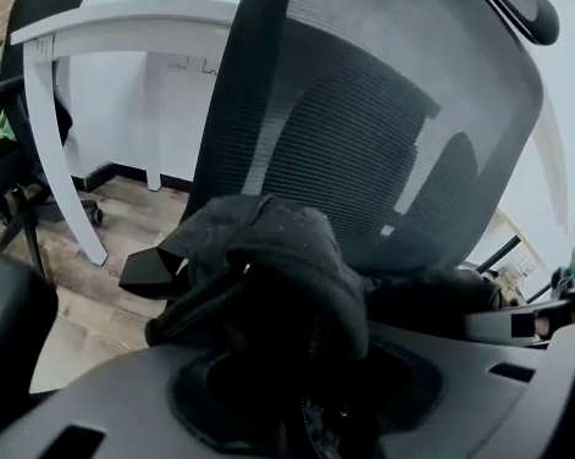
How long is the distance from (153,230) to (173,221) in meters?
0.092

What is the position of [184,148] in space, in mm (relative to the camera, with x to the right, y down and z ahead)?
(-444, -346, 709)

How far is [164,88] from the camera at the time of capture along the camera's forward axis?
1.775 feet

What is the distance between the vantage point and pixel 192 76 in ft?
1.729

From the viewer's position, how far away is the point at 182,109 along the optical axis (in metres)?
0.603

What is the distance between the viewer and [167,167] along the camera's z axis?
0.764 meters

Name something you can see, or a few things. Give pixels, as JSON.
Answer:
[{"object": "crumpled black fabric bag", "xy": [266, 274]}]

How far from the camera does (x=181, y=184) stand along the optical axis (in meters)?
0.818

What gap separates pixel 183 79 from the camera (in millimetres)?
532

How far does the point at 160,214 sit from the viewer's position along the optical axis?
0.719 m

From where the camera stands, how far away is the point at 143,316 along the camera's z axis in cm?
45.5

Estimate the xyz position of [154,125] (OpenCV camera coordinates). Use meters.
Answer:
(-0.564, -0.433, 0.629)
